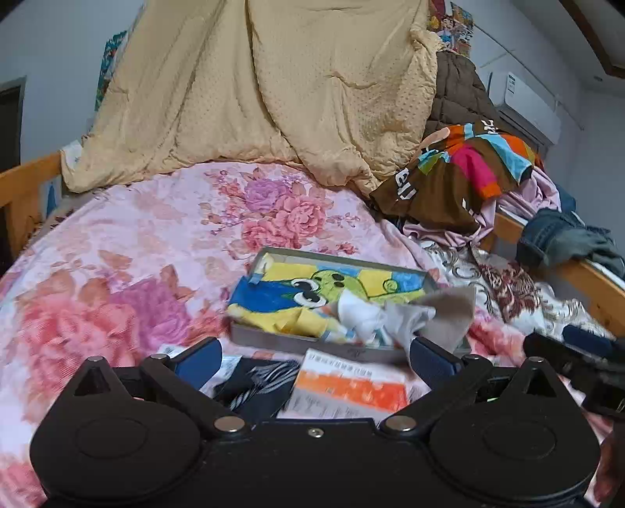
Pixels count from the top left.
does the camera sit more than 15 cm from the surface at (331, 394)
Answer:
Yep.
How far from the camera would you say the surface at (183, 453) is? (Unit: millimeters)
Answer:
46 mm from the camera.
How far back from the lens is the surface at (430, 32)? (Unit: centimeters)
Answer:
Approximately 77.2 cm.
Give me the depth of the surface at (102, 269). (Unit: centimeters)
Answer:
I'd say 31.2 cm.
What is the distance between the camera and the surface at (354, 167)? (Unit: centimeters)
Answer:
The camera is 80.2 cm from the surface at (354, 167).
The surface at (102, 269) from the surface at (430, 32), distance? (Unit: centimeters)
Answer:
Looks like 124.1 cm.
